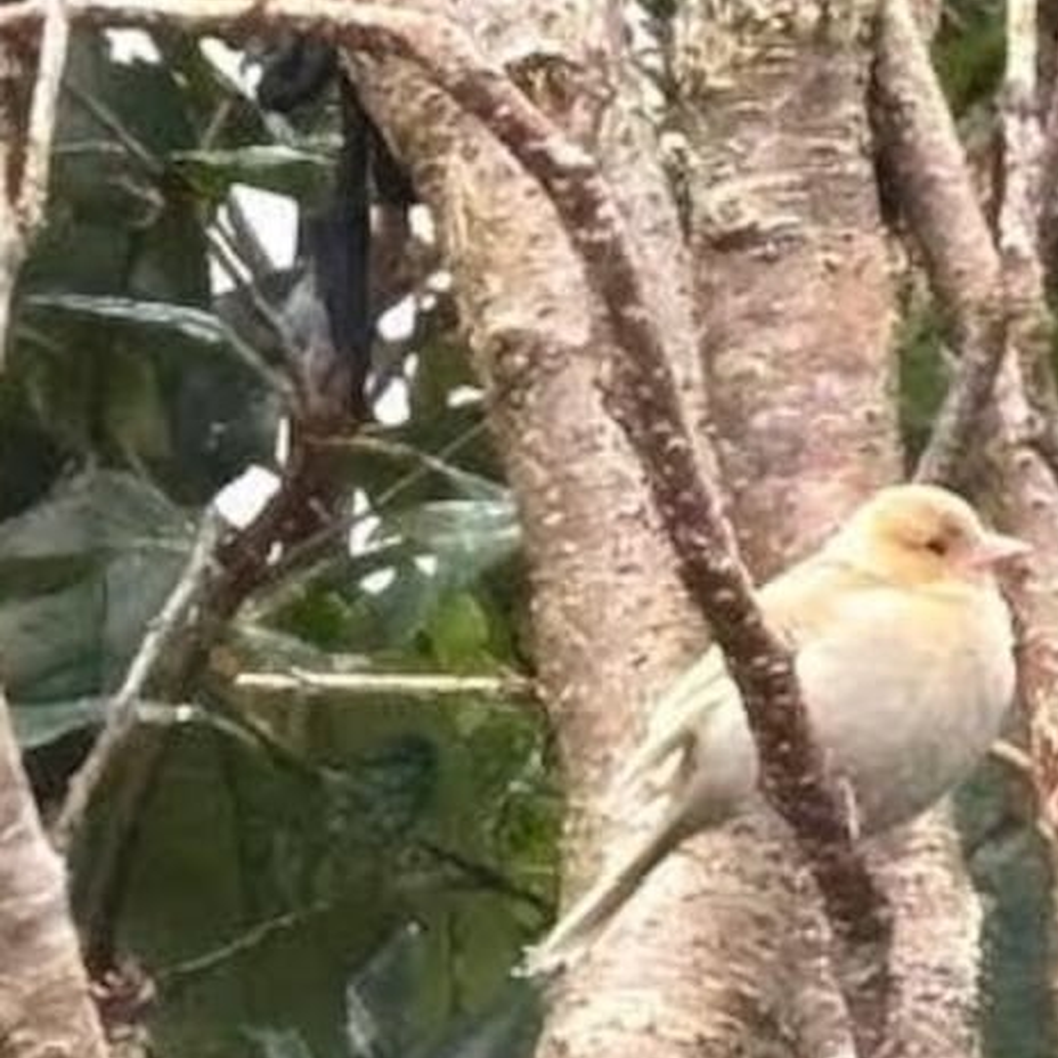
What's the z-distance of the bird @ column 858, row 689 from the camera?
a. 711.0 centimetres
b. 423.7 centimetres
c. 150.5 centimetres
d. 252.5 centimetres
c.
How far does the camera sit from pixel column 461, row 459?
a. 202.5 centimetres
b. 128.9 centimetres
a.
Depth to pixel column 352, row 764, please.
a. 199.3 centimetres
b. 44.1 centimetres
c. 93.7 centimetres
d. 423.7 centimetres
a.
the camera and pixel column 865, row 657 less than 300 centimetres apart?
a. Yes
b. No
a.
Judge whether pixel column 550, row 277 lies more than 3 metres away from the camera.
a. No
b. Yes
a.
